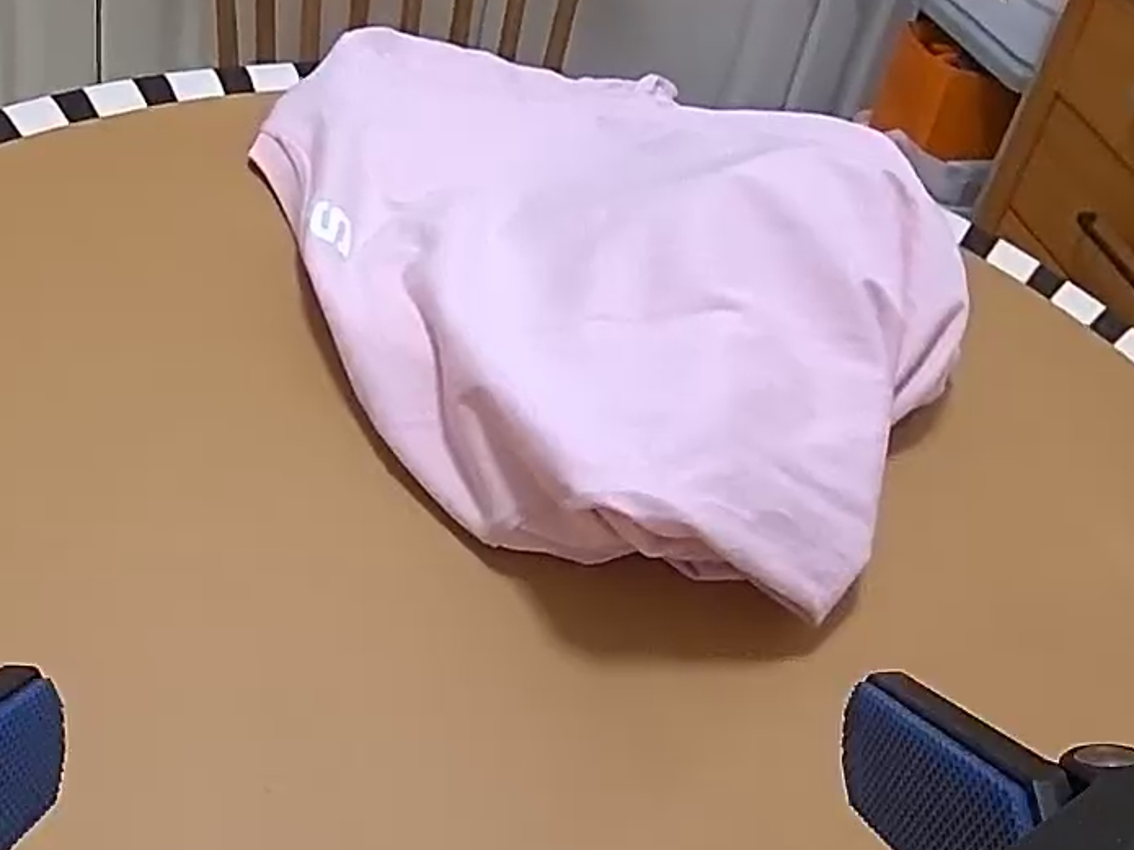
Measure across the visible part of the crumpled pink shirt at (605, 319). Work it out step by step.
Real span ≈ 28.3 cm
Opposite edges: (297, 248), (942, 397)
Span in pixels = √((942 - 297)² + (397 - 248)²) = 662 px
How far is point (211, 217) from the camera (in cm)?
56.4
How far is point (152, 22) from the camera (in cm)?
128.8
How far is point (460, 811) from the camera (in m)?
0.362
